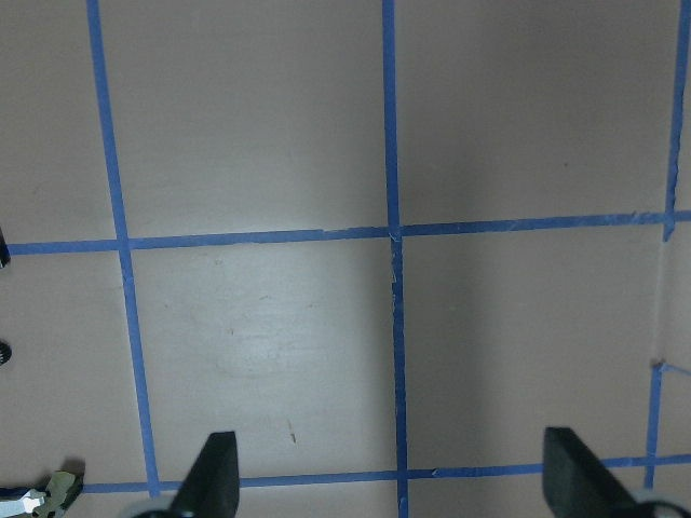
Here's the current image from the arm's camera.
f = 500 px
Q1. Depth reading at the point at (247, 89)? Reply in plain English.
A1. Relative to the camera, the point at (247, 89) sits at a depth of 0.419 m.

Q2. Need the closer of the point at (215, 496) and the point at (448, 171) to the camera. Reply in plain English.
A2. Measured from the camera, the closer of the point at (215, 496) and the point at (448, 171) is the point at (215, 496).

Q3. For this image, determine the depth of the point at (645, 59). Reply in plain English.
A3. The estimated depth of the point at (645, 59) from the camera is 0.417 m.

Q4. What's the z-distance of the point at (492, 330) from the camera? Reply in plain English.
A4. Seen from the camera, the point at (492, 330) lies at a depth of 0.460 m.

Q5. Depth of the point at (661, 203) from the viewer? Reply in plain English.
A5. The camera's distance to the point at (661, 203) comes out to 0.440 m.

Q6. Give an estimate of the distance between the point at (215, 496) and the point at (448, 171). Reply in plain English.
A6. The vector from the point at (215, 496) to the point at (448, 171) has a length of 0.360 m.

